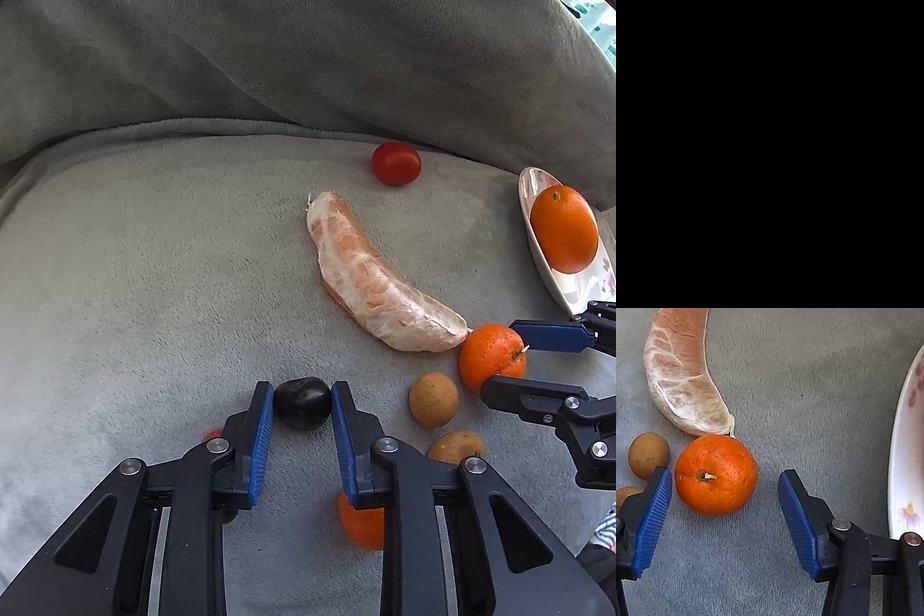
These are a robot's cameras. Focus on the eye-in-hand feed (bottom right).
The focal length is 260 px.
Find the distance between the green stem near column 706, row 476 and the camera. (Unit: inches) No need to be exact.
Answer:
4in
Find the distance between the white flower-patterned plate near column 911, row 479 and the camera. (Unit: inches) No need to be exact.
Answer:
4in
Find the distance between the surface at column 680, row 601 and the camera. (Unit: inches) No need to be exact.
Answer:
5in
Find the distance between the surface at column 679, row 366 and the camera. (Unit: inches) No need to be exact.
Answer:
5in
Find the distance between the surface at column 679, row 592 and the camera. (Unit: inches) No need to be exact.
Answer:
5in
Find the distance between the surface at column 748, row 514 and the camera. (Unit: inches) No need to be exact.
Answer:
5in
